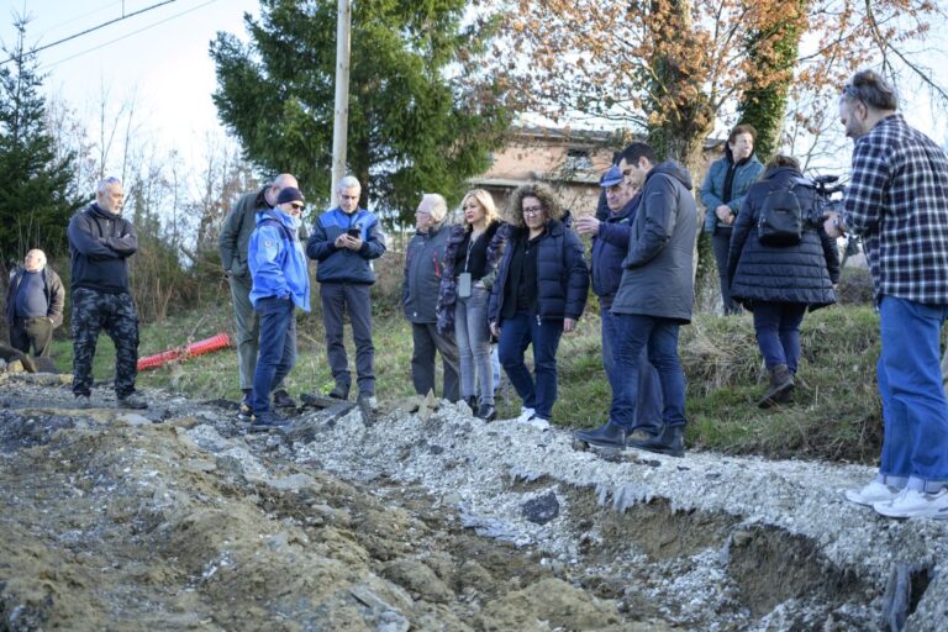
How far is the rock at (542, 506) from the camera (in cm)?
581.8
